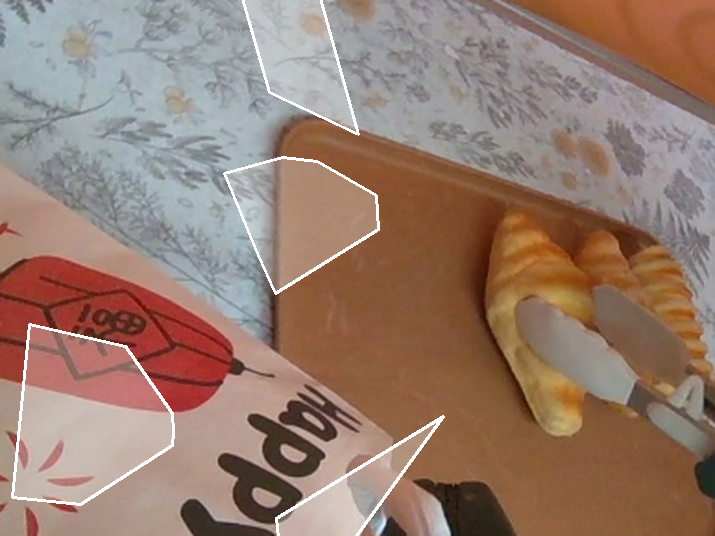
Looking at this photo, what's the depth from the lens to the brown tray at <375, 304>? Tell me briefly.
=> About 43.9 centimetres from the camera.
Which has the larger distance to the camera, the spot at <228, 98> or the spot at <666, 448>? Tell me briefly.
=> The spot at <666, 448> is more distant.
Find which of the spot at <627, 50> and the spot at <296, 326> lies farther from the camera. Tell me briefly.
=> The spot at <627, 50> is deeper.
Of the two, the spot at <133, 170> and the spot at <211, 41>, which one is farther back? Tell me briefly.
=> It would be the spot at <211, 41>.
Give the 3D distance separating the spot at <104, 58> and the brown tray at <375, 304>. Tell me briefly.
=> Best guess: 20.5 centimetres.
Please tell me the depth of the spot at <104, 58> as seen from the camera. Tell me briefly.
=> 40.8 centimetres or so.
